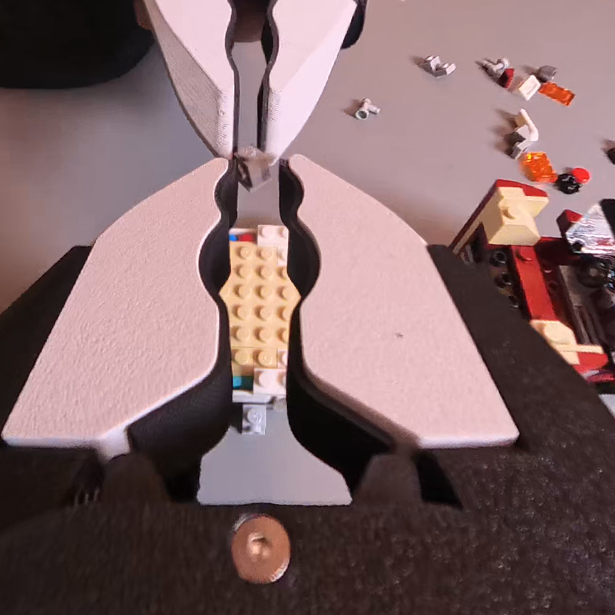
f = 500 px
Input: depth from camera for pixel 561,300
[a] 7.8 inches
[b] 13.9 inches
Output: a
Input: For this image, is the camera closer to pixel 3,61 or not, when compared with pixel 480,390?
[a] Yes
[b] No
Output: b
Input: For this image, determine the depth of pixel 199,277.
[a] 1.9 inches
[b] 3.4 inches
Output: b
